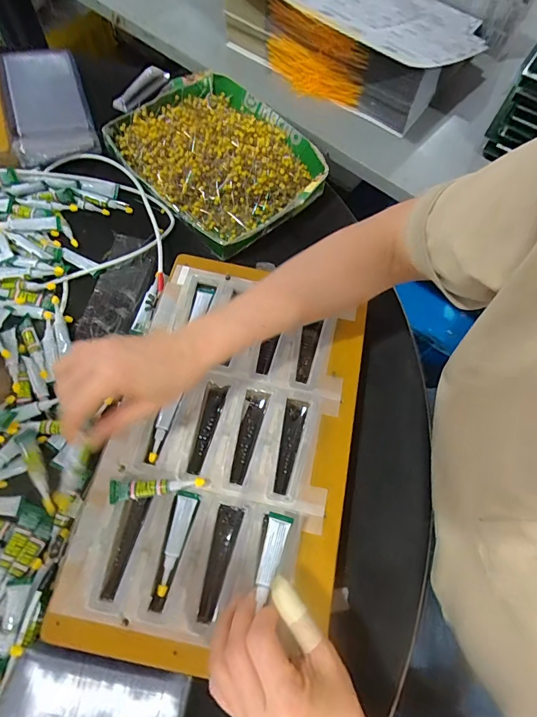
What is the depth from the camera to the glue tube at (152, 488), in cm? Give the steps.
Opposite edges: (109, 488), (206, 485)
Physical span parallel to the image plane: about 8.8 cm
Span in pixels = sqrt((206 - 109)^2 + (488 - 485)^2) = 97 px
Focal length: about 410 px
Depth = focal length * physical span / span in pixels = 410 * 8.8 / 97 = 37.2 cm
